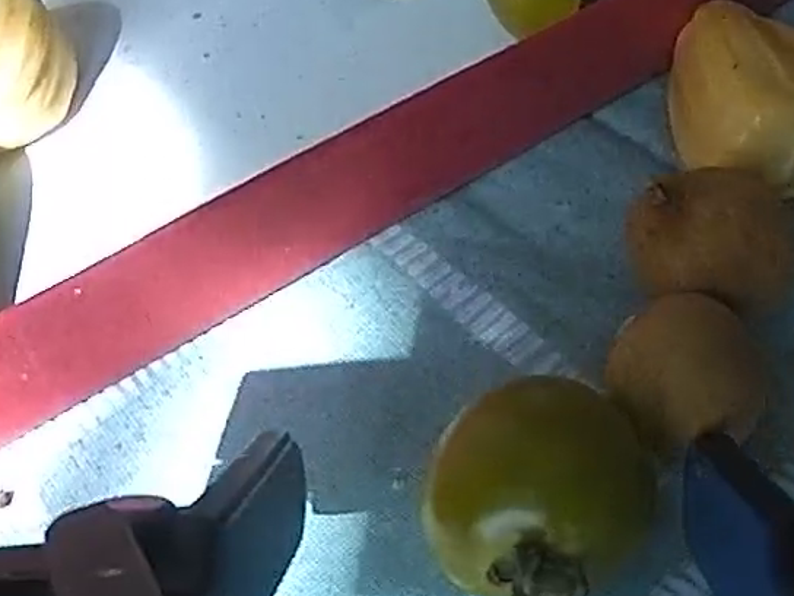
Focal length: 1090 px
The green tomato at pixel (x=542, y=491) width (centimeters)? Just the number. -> 3.2
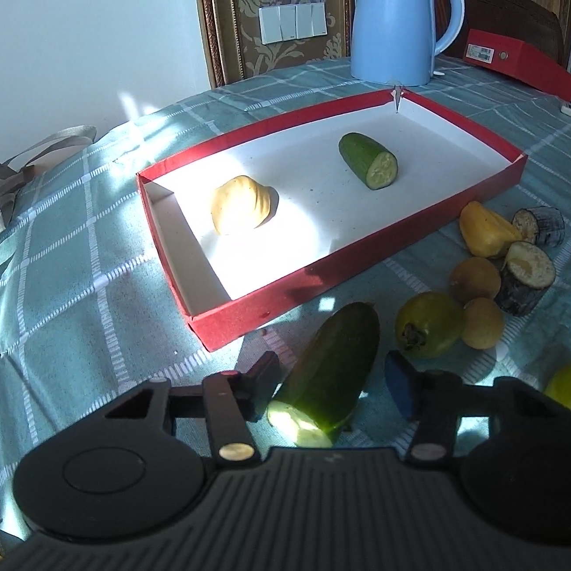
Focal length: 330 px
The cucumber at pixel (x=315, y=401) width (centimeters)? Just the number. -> 3.1
